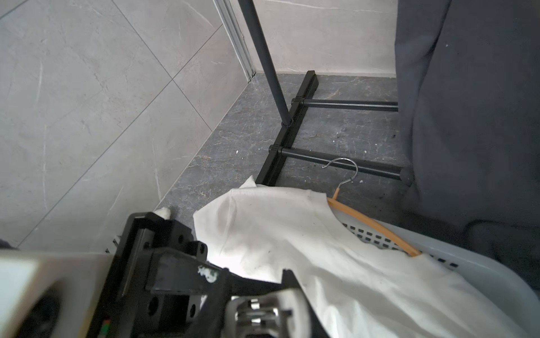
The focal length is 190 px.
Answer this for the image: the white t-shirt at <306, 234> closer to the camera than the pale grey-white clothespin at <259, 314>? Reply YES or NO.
NO
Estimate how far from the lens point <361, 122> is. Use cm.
about 45.0 cm
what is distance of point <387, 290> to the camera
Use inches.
about 8.2 in
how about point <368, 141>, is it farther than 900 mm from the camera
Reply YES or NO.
NO
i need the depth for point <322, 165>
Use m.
about 0.433 m
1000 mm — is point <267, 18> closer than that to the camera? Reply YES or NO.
YES
